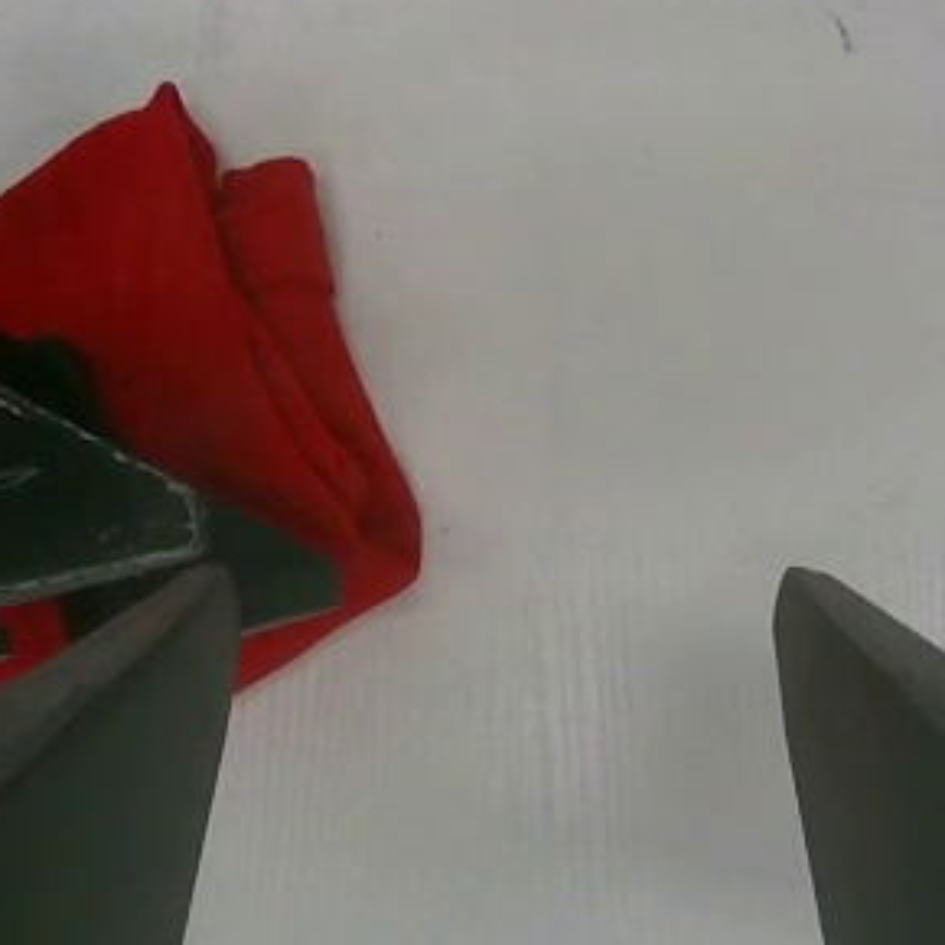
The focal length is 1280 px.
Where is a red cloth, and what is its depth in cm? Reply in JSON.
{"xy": [187, 272], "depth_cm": 39.2}
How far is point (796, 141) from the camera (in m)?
0.40
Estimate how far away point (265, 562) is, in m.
0.34
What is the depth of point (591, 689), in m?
0.38
